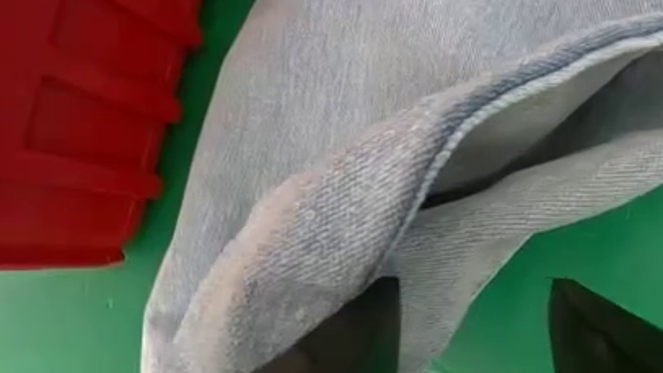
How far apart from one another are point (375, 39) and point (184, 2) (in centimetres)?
8.5

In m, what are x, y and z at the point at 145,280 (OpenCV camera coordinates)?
(-0.076, 0.040, 0.232)

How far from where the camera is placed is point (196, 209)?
19.3cm

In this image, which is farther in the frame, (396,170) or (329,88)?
(329,88)

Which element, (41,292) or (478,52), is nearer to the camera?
(478,52)

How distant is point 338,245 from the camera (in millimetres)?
97

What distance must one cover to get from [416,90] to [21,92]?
11.6 centimetres

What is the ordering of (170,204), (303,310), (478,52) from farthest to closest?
(170,204) → (478,52) → (303,310)

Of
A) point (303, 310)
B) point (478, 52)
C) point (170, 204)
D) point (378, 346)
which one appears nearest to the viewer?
point (378, 346)

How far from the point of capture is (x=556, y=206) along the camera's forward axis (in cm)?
12.4

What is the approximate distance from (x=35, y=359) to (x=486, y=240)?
0.22m

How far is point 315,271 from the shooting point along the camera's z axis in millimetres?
98

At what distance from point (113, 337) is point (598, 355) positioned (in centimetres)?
21.3

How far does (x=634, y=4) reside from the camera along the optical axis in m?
0.15

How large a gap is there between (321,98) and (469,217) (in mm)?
78

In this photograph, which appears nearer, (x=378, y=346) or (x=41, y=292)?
(x=378, y=346)

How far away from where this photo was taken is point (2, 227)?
6.95 inches

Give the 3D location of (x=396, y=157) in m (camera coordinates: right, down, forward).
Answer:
(0.012, -0.005, 0.095)

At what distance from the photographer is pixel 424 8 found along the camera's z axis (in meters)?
0.17

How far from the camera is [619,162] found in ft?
0.40

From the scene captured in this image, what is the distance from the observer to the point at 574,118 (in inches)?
5.65

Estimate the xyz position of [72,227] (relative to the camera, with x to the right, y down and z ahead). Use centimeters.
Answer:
(-9.0, 1.5, 19.9)
